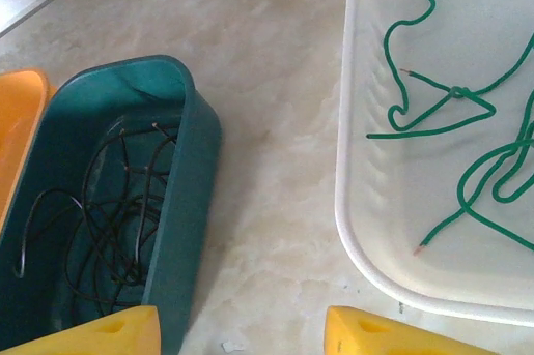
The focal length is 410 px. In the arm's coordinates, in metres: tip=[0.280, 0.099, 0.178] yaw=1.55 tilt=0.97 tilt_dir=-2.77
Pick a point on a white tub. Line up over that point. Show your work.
White tub: at (359, 178)
Going straight down, the gripper lands at: (386, 341)
Error right in the picture ≈ 0.007 m, ignoring height (the point only appears left of the landing spot because of the viewpoint)
Error up in the picture ≈ 0.079 m
Picture right, in the arm's axes = (cos(yaw), sin(yaw)) = (cos(1.55), sin(1.55)) = (0.021, 1.000)
Picture up, in the arm's axes = (-sin(yaw), cos(yaw)) = (-1.000, 0.021)
Move = error right × picture right + error up × picture up = 0.007 × (0.021, 1.000) + 0.079 × (-1.000, 0.021) = (-0.079, 0.009) m
Goal = tip + move = (0.280, 0.099) + (-0.079, 0.009) = (0.201, 0.108) m
Length of the move = √((-0.079)² + 0.009²) = 0.080 m
Already lined up (within 0.02 m)? 0.080 ≥ 0.02, so no
